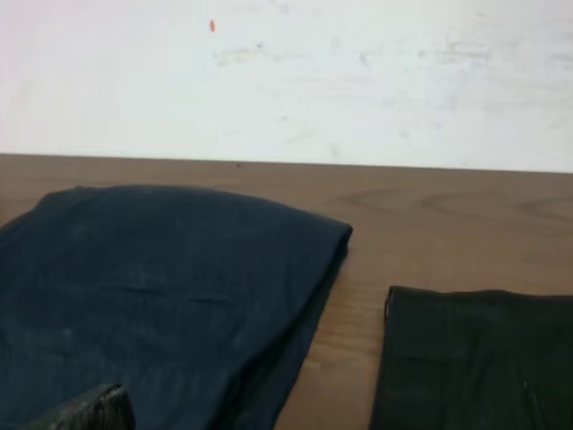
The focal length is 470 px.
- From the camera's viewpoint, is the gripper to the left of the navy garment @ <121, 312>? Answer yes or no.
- no
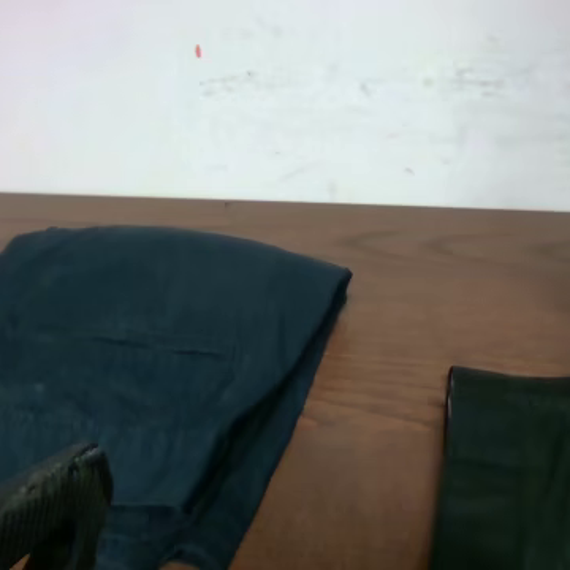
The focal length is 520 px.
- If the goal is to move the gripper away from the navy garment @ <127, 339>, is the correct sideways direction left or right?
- right
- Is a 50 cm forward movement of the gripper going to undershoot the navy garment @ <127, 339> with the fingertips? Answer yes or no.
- no
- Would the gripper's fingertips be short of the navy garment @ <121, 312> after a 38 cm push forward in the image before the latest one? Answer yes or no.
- no
